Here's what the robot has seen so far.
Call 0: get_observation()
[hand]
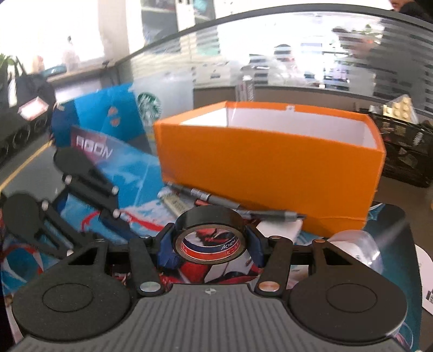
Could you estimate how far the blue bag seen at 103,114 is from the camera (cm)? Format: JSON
{"result_cm": 52.4}
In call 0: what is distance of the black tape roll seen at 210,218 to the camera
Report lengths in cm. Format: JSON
{"result_cm": 12.1}
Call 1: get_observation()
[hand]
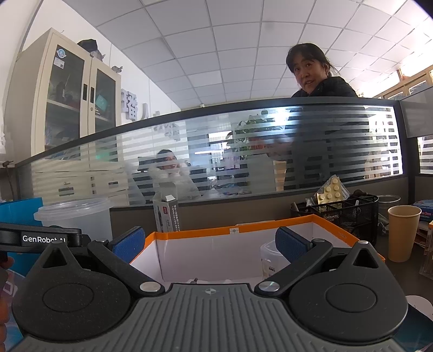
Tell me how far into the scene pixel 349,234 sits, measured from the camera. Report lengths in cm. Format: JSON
{"result_cm": 19.7}
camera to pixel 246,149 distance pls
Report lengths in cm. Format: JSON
{"result_cm": 45.4}
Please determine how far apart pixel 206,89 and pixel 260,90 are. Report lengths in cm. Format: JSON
{"result_cm": 123.8}
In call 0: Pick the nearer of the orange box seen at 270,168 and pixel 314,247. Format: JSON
{"result": "pixel 314,247"}
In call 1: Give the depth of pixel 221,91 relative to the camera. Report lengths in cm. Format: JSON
{"result_cm": 400.0}
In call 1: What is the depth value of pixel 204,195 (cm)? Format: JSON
{"result_cm": 47.8}
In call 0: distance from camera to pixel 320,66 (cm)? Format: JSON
{"result_cm": 35.7}
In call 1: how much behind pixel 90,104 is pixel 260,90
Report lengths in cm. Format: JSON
{"result_cm": 303.9}
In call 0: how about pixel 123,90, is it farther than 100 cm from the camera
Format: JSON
{"result": false}
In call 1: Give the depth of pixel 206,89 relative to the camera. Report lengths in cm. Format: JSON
{"result_cm": 384.4}
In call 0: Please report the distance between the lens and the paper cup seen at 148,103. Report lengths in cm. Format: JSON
{"result_cm": 39.2}
